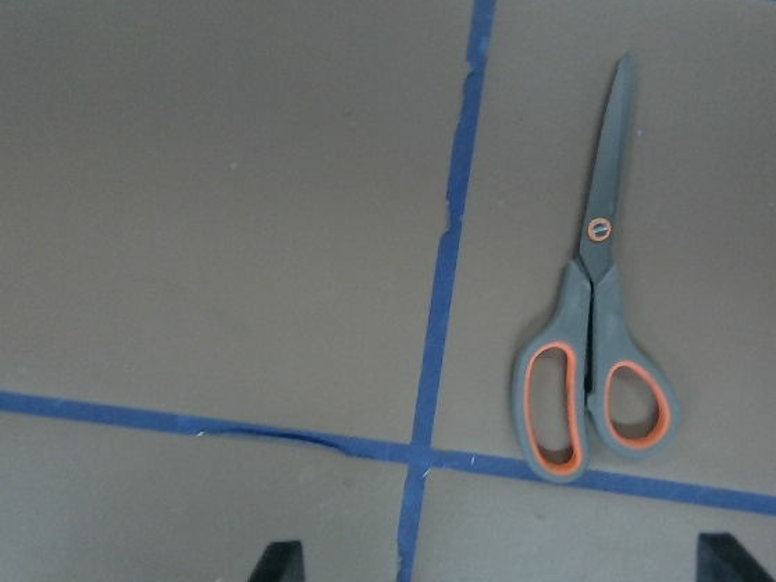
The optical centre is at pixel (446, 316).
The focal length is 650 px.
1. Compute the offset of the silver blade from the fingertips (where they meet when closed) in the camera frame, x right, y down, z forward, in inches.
(2.2, -3.4, 5.5)
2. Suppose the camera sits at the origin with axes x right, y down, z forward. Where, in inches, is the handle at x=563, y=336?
(2.2, 0.3, 12.0)
